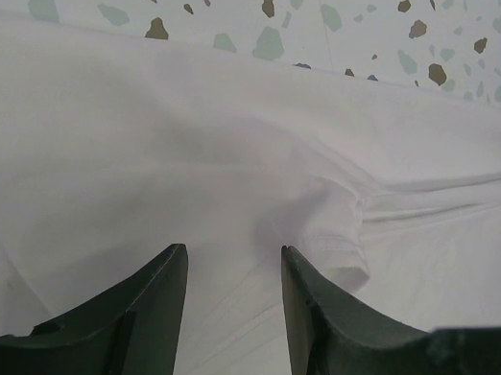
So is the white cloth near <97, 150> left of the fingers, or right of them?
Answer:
left
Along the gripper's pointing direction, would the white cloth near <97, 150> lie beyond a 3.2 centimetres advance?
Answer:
yes
